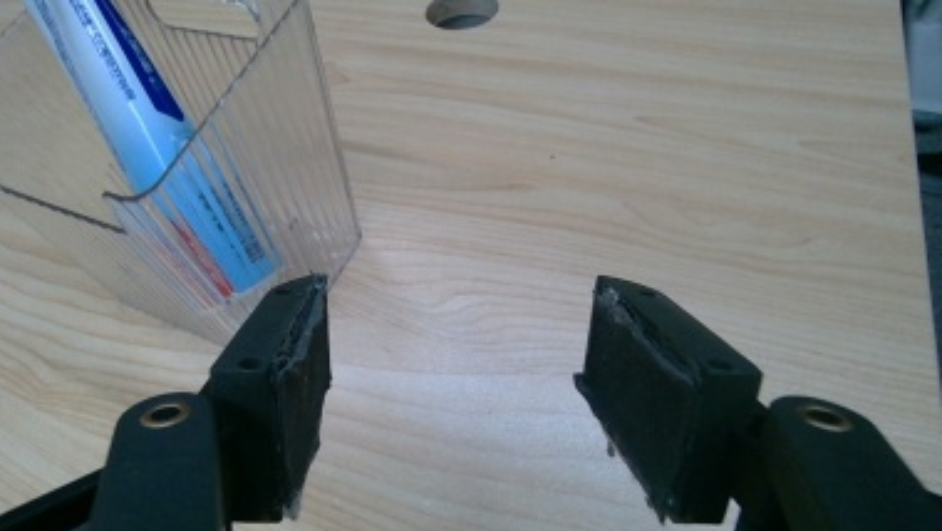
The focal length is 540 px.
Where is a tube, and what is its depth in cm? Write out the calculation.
Pixel: (157, 150)
Endpoints: (116, 158), (183, 116)
Size in pixels = √((183 - 116)² + (158 - 116)²) = 79 px
Physical size ≈ 2.8 cm
Distance from the camera = focal length · physical size / size in pixels = 540 · 2.8 / 79 = 19.1 cm
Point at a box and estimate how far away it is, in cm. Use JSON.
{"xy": [264, 174], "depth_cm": 17.5}
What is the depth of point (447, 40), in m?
0.345
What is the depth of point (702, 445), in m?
0.074
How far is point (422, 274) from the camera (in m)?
0.243
